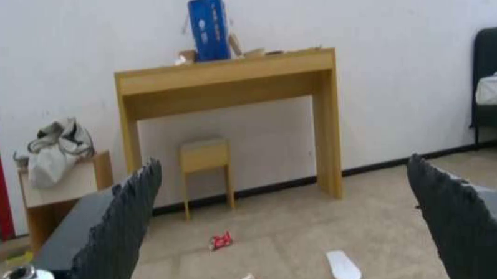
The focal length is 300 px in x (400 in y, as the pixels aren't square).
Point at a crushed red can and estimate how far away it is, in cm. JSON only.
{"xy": [218, 241], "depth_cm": 165.6}
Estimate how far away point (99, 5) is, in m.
2.094
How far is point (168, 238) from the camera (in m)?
1.874
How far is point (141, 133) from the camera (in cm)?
224.1
